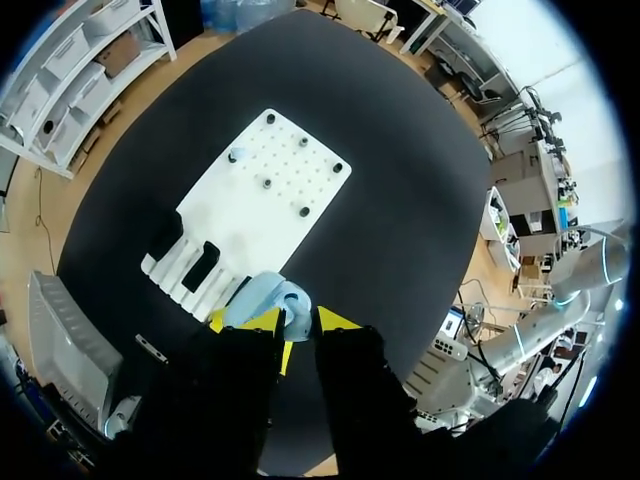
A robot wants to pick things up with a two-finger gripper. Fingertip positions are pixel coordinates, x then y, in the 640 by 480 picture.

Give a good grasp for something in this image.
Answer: [[191, 255], [218, 277]]

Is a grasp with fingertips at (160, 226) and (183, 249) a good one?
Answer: Yes

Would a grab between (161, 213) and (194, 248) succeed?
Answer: Yes

